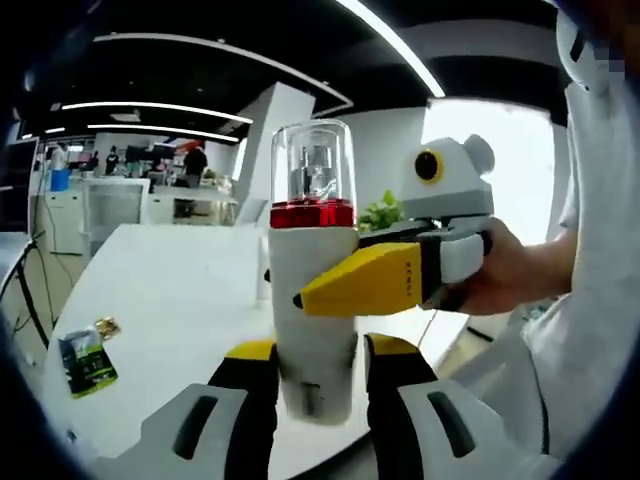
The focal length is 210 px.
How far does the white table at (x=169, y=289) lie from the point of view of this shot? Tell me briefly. Along the camera's viewing axis, the white table at (x=169, y=289) is 16.6 in out.
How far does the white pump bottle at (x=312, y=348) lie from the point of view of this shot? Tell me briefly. The white pump bottle at (x=312, y=348) is at a depth of 3.2 in.
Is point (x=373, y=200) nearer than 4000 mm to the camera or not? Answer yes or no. yes
